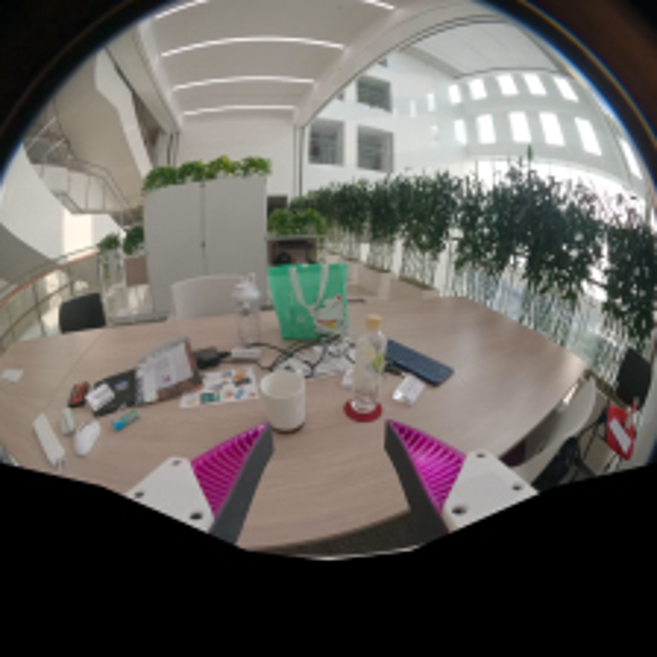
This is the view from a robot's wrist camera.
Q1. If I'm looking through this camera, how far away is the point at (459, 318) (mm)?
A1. around 1154 mm

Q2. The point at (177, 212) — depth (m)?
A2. around 2.445 m

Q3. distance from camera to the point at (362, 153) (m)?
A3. around 7.705 m

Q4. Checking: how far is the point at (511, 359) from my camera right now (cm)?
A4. around 76.9 cm

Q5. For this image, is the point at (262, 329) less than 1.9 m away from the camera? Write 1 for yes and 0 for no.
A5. 1

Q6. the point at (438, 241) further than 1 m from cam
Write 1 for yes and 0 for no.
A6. 1

